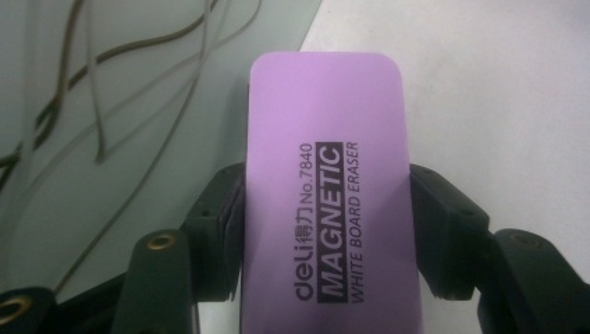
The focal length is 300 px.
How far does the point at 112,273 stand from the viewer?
8.5 centimetres

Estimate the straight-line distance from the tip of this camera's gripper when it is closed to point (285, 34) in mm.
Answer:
68

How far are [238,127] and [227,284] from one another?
0.216ft

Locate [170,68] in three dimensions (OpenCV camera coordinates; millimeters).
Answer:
(-35, -28, 86)

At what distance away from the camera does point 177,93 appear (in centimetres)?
9.0

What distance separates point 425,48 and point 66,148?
149mm

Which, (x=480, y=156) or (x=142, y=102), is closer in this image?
(x=142, y=102)

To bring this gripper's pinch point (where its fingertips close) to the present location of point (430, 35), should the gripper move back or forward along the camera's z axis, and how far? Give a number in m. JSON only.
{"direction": "forward", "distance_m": 0.035}

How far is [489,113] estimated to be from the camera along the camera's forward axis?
136 mm

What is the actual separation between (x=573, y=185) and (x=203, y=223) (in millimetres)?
153

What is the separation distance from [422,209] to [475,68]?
0.337 ft

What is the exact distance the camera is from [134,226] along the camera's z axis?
88mm

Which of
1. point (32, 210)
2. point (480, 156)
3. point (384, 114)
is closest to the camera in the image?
point (32, 210)

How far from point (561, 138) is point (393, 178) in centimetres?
10.7

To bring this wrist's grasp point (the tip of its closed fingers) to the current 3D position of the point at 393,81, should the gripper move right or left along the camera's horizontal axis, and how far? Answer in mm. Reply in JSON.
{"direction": "right", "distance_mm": 19}

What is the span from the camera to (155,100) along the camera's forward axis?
84 mm

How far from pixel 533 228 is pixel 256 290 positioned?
0.119 metres

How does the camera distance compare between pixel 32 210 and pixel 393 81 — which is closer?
pixel 32 210

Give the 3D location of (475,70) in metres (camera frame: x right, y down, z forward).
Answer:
(0.086, -0.046, 0.142)

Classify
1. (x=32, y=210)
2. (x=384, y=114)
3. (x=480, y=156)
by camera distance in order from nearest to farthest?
(x=32, y=210) → (x=384, y=114) → (x=480, y=156)

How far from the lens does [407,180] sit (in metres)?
0.083

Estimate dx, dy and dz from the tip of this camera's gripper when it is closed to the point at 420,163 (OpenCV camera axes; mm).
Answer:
(44, -8, 17)

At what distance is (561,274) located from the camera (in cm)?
5.4

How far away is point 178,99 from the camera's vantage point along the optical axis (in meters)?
0.091

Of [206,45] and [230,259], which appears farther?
[206,45]

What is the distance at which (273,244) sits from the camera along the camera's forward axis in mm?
77

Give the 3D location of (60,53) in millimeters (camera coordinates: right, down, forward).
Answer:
(-49, -24, 62)
